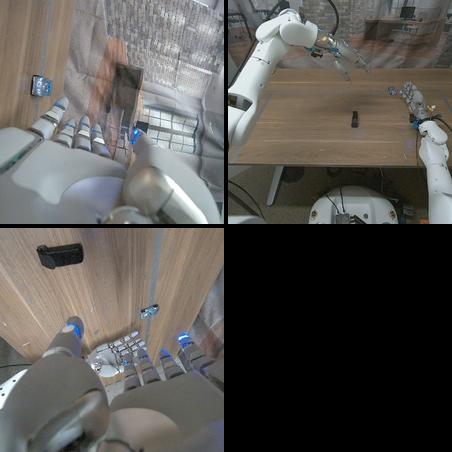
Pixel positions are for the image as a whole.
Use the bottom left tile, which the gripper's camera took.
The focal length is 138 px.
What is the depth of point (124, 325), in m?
0.525
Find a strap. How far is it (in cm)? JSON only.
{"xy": [60, 255], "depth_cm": 27.0}
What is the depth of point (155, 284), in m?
0.436
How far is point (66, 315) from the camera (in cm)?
40.7
